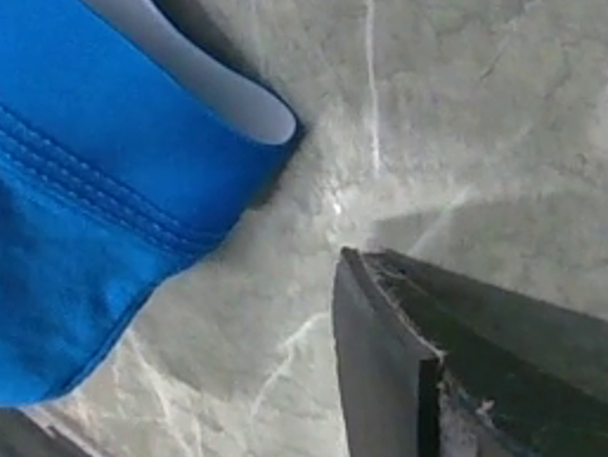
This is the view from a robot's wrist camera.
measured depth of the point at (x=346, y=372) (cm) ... 14.3
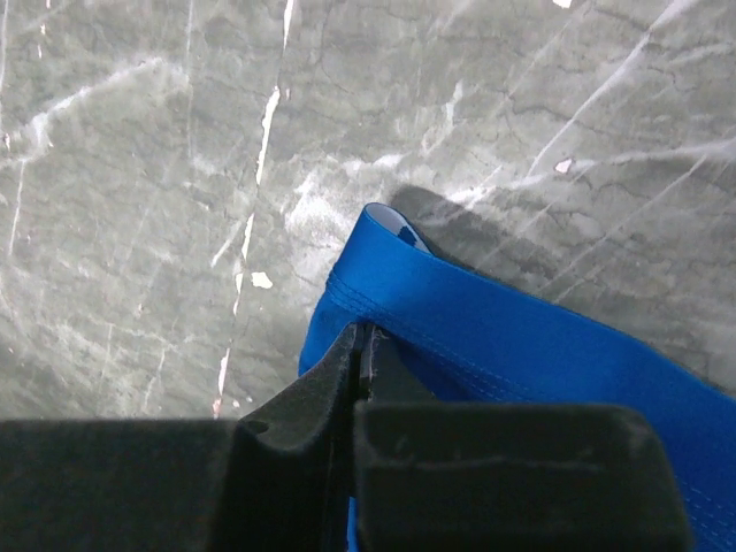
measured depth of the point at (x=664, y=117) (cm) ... 10.1
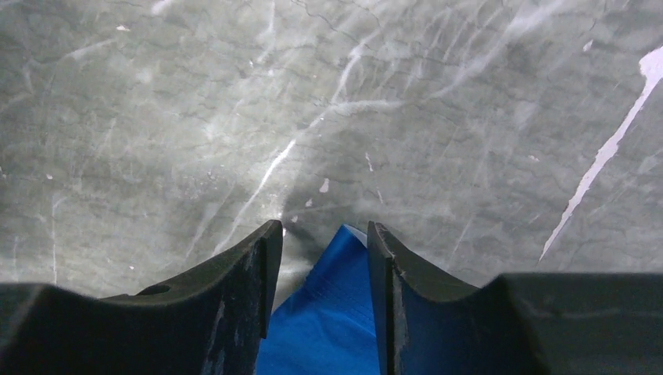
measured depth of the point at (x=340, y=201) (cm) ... 15.2
